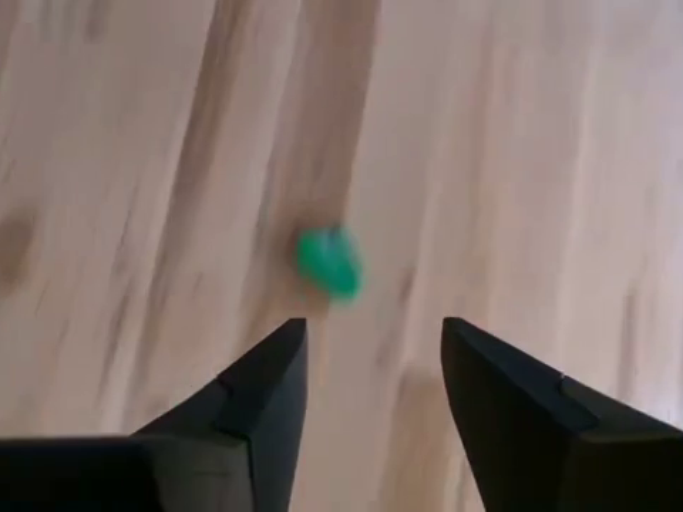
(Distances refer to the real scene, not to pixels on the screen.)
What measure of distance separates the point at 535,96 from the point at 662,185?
10.2cm

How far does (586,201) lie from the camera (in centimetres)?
27.7

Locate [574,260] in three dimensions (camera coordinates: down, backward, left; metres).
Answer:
(0.003, -0.272, -0.138)

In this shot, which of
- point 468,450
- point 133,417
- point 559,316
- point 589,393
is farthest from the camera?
point 559,316

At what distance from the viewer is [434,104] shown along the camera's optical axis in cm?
26.2

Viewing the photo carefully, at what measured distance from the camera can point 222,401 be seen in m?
0.07

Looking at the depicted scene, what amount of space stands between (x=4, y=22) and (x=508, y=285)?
29.1 centimetres

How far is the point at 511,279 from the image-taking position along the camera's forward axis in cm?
26.3

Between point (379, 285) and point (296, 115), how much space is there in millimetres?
100

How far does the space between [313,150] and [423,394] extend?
0.14m

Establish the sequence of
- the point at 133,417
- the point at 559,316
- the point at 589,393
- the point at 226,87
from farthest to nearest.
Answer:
the point at 559,316
the point at 226,87
the point at 133,417
the point at 589,393

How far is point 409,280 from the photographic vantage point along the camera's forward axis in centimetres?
25.0

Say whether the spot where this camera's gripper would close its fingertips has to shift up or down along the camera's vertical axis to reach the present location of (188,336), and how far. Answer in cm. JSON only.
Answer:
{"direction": "down", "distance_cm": 2.1}

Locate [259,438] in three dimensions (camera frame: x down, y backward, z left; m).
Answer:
(0.025, -0.064, 0.011)

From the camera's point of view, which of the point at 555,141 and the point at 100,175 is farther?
the point at 555,141

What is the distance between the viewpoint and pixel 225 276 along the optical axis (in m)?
0.23

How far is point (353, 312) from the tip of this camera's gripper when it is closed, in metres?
0.13

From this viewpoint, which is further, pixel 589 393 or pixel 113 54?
pixel 113 54

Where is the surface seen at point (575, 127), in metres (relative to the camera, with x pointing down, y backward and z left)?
(-0.078, -0.280, -0.143)

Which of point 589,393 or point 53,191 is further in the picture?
point 53,191

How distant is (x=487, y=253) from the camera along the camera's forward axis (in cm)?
26.1

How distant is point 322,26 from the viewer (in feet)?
0.82

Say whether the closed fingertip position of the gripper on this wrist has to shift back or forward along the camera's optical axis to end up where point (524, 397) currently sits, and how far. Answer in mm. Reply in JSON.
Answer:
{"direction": "back", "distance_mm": 41}

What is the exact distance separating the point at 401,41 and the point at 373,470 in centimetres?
23.4

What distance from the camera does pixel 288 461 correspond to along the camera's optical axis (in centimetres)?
8.3

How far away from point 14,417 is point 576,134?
1.098 ft

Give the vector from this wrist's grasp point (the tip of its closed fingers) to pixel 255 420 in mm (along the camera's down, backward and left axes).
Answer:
(4, 47, 22)
